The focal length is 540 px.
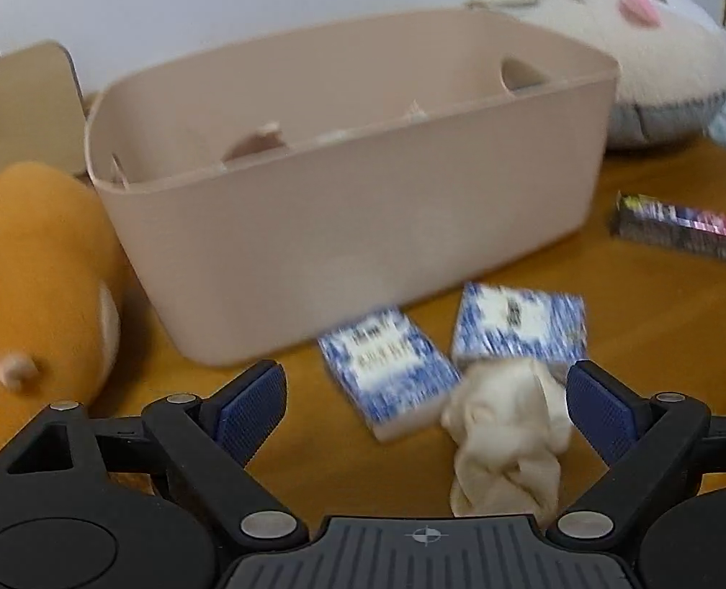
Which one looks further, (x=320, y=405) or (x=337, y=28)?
(x=337, y=28)

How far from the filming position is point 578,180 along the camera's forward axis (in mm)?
292

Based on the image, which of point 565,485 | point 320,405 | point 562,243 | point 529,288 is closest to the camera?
point 565,485

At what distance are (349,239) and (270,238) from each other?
0.122ft

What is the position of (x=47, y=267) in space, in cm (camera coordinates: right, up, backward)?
(-14.4, 0.9, -21.5)

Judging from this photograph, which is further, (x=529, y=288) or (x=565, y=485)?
(x=529, y=288)

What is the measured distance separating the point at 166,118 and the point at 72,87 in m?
0.143

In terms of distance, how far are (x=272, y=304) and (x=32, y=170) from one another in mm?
157

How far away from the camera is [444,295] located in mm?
307

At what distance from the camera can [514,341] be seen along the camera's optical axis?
0.805 feet

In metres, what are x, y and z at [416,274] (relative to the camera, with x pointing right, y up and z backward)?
(0.028, 0.010, -0.277)

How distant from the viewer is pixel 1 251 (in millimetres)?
208

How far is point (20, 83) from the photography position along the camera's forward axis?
391 mm

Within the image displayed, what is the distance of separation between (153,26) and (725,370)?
554mm

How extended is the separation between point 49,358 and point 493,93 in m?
0.362

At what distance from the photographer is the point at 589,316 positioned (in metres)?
0.281

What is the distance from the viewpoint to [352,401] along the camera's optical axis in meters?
0.245

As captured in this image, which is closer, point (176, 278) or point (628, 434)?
point (628, 434)

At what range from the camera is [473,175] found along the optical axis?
248 millimetres

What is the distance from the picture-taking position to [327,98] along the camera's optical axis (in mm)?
398

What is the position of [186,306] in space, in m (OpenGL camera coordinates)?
(-0.080, -0.007, -0.236)

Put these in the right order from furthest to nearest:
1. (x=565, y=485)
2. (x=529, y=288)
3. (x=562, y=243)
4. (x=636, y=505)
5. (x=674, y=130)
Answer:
1. (x=674, y=130)
2. (x=562, y=243)
3. (x=529, y=288)
4. (x=565, y=485)
5. (x=636, y=505)

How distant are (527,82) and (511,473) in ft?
0.972
